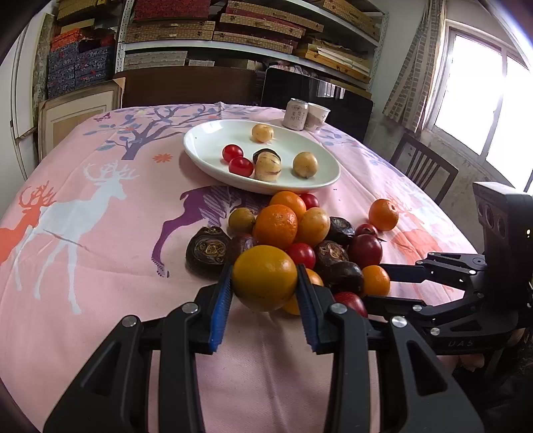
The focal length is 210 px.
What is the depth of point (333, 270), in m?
0.150
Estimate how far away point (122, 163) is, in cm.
25.6
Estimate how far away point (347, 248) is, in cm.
20.3
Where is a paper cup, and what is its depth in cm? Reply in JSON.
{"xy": [316, 116], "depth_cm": 54.7}
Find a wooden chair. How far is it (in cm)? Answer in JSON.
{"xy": [423, 170], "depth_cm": 77.0}
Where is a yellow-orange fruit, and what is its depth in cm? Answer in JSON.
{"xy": [265, 278], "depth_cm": 9.9}
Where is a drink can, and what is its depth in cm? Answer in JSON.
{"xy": [296, 113], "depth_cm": 53.0}
